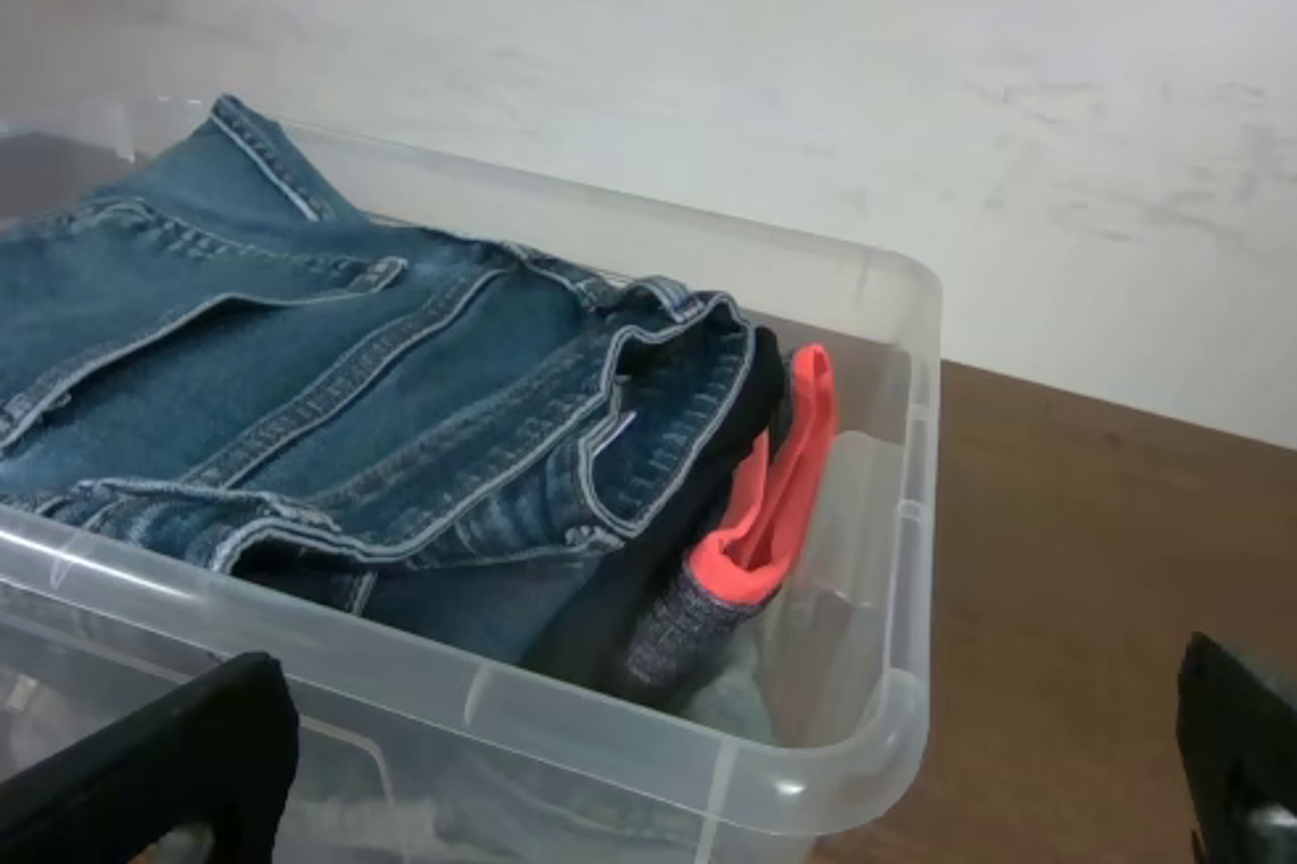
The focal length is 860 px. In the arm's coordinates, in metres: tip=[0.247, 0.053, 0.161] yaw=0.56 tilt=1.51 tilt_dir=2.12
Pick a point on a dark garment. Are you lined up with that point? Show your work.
Dark garment: at (577, 653)
Going straight down, the gripper lands: below the picture
Gap right in the picture ≈ -0.018 m
Gap up in the picture ≈ 0.095 m
Picture right, in the arm's axes = (cos(yaw), sin(yaw)) = (cos(0.56), sin(0.56)) = (0.847, 0.531)
Picture up, in the arm's axes = (-sin(yaw), cos(yaw)) = (-0.531, 0.847)
Move = gap right * picture right + gap up * picture up = -0.018 * (0.847, 0.531) + 0.095 * (-0.531, 0.847) = (-0.066, 0.071) m
New position = tip + move = (0.247, 0.053) + (-0.066, 0.071) = (0.181, 0.124) m
Length of the move = sqrt((-0.066)^2 + 0.071^2) = 0.097 m
Lined up (within 0.02 m)? 0.097 >= 0.02, so no
